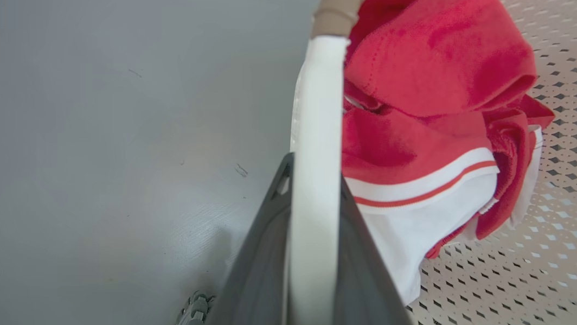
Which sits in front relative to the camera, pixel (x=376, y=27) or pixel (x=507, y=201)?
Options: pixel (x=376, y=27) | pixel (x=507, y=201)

pixel (x=376, y=27)

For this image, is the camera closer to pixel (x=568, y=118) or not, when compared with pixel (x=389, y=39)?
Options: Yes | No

No

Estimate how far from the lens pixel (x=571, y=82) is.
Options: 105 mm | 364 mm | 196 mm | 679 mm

196 mm

